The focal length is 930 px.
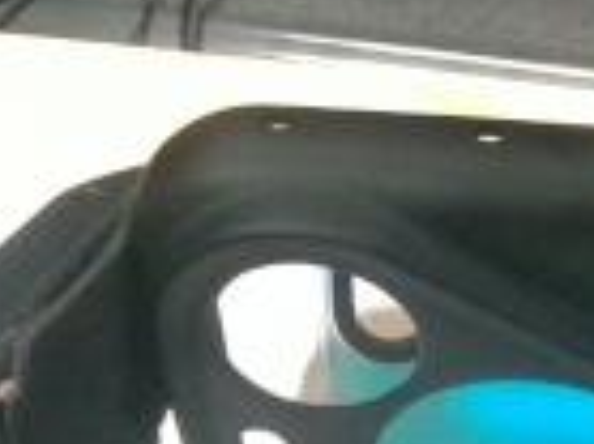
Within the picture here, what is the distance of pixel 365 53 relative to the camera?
1.318 metres

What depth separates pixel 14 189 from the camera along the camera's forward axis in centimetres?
34.6

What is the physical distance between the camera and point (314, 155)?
0.075 m

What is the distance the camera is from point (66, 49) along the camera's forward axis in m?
0.416

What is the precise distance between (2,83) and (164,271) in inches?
13.81

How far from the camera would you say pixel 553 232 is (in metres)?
0.070

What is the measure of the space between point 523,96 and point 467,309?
309mm

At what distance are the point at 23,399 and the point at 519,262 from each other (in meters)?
0.038

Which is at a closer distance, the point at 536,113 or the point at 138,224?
the point at 138,224

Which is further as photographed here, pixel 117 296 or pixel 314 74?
pixel 314 74

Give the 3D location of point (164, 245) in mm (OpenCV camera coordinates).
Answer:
(-10, 2, 80)

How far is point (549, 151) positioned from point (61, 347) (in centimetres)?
4.1

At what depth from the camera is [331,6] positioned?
1387mm

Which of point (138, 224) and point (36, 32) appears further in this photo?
point (36, 32)

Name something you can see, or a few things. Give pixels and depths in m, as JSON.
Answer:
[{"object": "black phone case", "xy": [583, 300], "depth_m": 0.072}]

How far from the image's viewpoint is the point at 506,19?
4.351ft

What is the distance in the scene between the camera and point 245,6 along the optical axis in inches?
55.47

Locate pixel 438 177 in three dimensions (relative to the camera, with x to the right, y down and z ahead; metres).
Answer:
(0.011, -0.004, 0.072)
